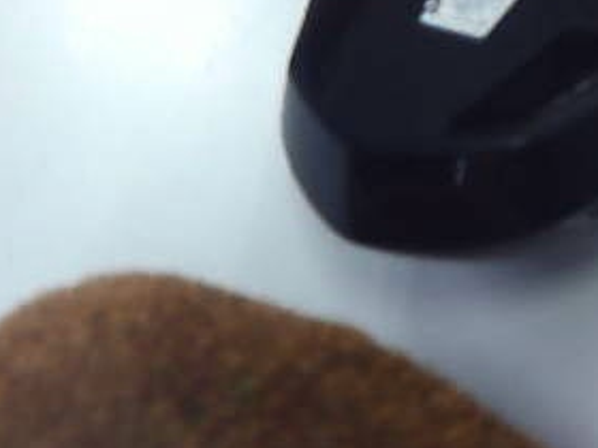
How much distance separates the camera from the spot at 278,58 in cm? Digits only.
14.9
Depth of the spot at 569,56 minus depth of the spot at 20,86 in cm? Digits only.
-7.0
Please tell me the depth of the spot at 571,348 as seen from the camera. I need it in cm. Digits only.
11.8
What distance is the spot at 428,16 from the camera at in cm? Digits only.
10.1
